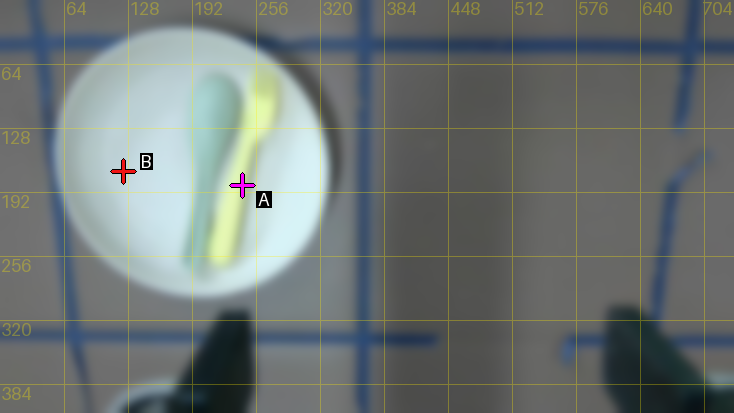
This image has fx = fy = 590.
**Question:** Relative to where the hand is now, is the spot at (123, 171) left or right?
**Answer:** left

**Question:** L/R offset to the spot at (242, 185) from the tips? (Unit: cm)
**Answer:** left 12.5

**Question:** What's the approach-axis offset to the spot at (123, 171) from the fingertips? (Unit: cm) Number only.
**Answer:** 28.7

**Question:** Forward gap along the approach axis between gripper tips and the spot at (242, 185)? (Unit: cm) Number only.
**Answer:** 28.2

